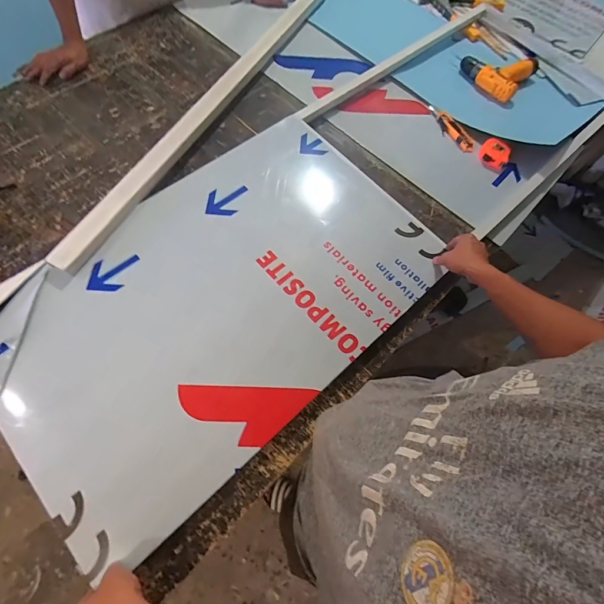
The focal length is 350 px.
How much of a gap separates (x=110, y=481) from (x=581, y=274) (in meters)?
2.254

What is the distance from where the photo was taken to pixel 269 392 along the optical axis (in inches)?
24.57

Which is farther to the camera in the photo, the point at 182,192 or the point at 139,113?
the point at 139,113

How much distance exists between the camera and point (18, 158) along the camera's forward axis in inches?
32.65

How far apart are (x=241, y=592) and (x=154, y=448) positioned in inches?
39.60

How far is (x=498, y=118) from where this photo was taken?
1.044 meters

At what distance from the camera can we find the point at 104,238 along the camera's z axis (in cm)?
71.3

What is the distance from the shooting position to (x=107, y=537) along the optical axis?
524mm

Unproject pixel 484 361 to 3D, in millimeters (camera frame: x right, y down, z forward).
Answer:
(857, 281, 1626)

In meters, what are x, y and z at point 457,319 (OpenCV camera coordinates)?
(0.748, 0.084, 1.666)

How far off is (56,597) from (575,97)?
7.630ft

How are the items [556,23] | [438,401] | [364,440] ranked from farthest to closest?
1. [556,23]
2. [364,440]
3. [438,401]

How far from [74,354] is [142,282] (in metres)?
0.177

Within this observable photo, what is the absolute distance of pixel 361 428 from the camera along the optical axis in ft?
1.356

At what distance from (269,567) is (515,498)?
4.541ft

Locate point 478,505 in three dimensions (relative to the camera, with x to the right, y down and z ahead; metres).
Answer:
(0.117, 0.135, 0.229)

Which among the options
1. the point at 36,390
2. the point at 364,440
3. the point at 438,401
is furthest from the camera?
the point at 36,390

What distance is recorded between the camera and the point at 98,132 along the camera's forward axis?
885 millimetres

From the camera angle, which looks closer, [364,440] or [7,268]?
[364,440]

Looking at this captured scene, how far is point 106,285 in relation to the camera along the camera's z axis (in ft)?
2.224

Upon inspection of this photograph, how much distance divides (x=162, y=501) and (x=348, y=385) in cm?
37.3

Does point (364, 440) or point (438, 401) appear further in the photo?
point (364, 440)

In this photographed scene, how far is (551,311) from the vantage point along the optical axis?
0.517 m
